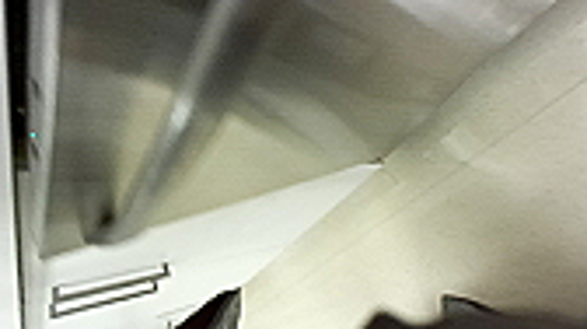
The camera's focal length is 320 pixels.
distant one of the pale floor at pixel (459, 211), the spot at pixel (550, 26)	the pale floor at pixel (459, 211)
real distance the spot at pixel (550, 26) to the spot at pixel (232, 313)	799 mm
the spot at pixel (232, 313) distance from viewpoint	104 mm
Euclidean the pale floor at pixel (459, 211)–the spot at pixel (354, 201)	316 mm
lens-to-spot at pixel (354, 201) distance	1001 mm
